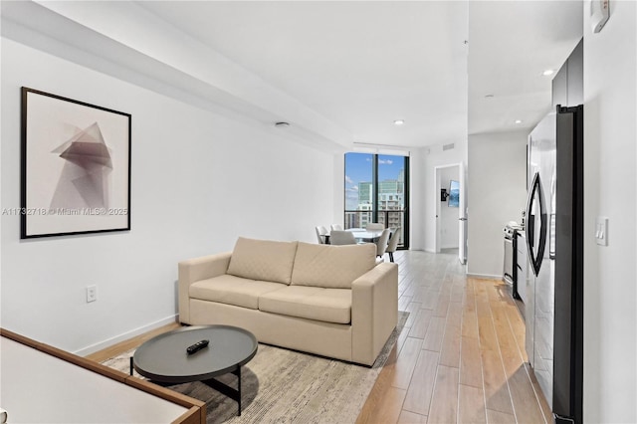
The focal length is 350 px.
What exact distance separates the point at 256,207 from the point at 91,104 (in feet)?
8.16

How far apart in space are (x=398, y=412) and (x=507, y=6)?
8.22 ft

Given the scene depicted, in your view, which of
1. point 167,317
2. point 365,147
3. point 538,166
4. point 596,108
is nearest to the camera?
point 596,108

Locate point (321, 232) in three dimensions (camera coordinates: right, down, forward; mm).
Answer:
(66, 389, 6625)

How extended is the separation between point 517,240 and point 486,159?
5.60ft

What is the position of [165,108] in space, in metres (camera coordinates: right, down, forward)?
(-1.53, -1.03, 3.48)

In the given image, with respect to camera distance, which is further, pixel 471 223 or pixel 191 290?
pixel 471 223

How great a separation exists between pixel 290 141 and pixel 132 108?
2995 mm

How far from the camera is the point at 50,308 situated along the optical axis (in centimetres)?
255

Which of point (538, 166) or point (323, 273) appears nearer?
point (538, 166)

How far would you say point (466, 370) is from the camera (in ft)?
8.46

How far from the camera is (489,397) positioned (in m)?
2.22

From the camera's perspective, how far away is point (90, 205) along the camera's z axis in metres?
2.79

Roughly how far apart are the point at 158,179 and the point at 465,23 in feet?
10.1

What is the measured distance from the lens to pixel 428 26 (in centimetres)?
292

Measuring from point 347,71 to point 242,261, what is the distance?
2.43 meters

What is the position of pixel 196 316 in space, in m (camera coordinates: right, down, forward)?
(-1.17, 1.00, 3.34)

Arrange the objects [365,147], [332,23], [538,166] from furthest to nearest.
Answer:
1. [365,147]
2. [332,23]
3. [538,166]

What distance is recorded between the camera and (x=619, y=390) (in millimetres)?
1387

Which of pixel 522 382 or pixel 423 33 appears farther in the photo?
pixel 423 33

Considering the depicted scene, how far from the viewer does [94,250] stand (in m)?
2.85

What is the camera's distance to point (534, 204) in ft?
7.65

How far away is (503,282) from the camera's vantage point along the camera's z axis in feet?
17.7
